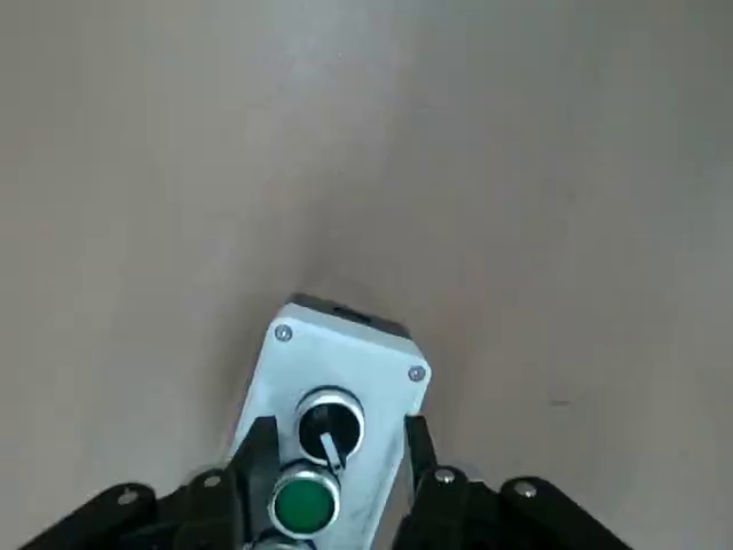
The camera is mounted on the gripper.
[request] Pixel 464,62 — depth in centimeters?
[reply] ~23.2 centimeters
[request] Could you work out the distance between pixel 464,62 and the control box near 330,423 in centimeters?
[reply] ~19.2 centimeters
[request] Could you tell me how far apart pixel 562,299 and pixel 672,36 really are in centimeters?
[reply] ~15.3 centimeters
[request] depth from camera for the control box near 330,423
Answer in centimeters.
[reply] ~17.3 centimeters
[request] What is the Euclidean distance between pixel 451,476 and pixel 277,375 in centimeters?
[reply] ~9.4 centimeters
